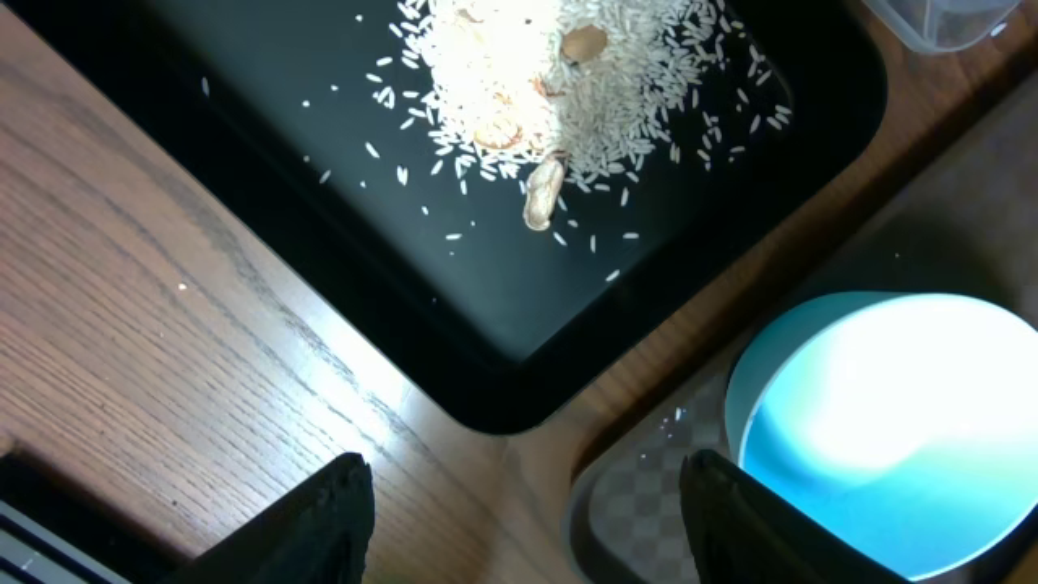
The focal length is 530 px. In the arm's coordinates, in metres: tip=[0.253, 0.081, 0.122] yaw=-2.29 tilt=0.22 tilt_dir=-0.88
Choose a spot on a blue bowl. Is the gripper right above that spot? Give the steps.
Blue bowl: at (892, 424)
Where the gripper would land: (511, 298)
Gap right in the image ≈ 0.171 m
Gap up in the image ≈ -0.057 m
Image right, in the arm's axes = (cos(yaw), sin(yaw)) = (cos(-2.29), sin(-2.29)) = (-0.659, -0.752)
Image up, in the arm's axes = (-sin(yaw), cos(yaw)) = (0.752, -0.659)
Move = gap right · image right + gap up · image up = 0.171 · (-0.659, -0.752) + (-0.057) · (0.752, -0.659) = (-0.156, -0.091) m
Target = tip + move = (0.253, 0.081) + (-0.156, -0.091) = (0.097, -0.010) m
Length of the move = √((-0.156)² + (-0.091)²) = 0.181 m
Lined up (within 0.02 m)? 0.181 ≥ 0.02, so no
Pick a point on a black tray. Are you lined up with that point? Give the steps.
Black tray: at (373, 268)
Where the gripper would land: (511, 298)
Gap right in the image ≈ -0.057 m
Gap up in the image ≈ 0.013 m
Image right, in the arm's axes = (cos(yaw), sin(yaw)) = (cos(-2.29), sin(-2.29)) = (-0.659, -0.752)
Image up, in the arm's axes = (-sin(yaw), cos(yaw)) = (0.752, -0.659)
Move = gap right · image right + gap up · image up = -0.057 · (-0.659, -0.752) + 0.013 · (0.752, -0.659) = (0.047, 0.034) m
Target = tip + move = (0.253, 0.081) + (0.047, 0.034) = (0.300, 0.115) m
Length of the move = √(0.047² + 0.034²) = 0.058 m
Lined up (within 0.02 m)? 0.058 ≥ 0.02, so no
